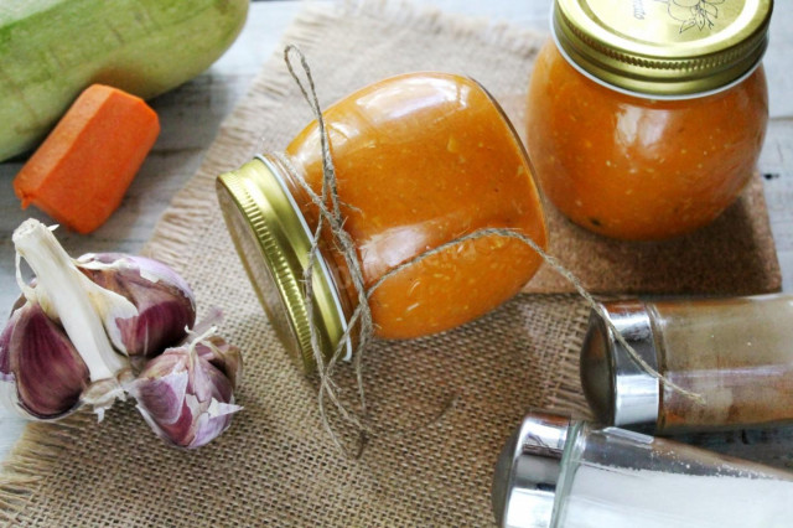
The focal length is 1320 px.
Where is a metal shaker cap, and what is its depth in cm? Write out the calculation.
Location: (618, 368)
Edge pixels: (617, 301), (623, 425)
Apparent size = √((623 − 617)² + (425 − 301)²) = 124 px
Physical size ≈ 4.0 cm
Depth = focal length × physical size ÷ apparent size = 1320 × 4.0 ÷ 124 = 42.6 cm
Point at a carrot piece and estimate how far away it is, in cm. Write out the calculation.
Location: (89, 158)
Edge pixels: (45, 212), (139, 98)
Apparent size = √((139 − 45)² + (212 − 98)²) = 148 px
Physical size ≈ 5.7 cm
Depth = focal length × physical size ÷ apparent size = 1320 × 5.7 ÷ 148 = 50.8 cm
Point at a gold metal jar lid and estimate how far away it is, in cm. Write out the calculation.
Location: (281, 259)
Edge pixels: (242, 167), (326, 358)
Apparent size = √((326 − 242)² + (358 − 167)²) = 209 px
Physical size ≈ 6.8 cm
Depth = focal length × physical size ÷ apparent size = 1320 × 6.8 ÷ 209 = 42.9 cm
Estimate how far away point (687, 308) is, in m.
0.44
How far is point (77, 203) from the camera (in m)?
0.51
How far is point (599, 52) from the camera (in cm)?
43.1
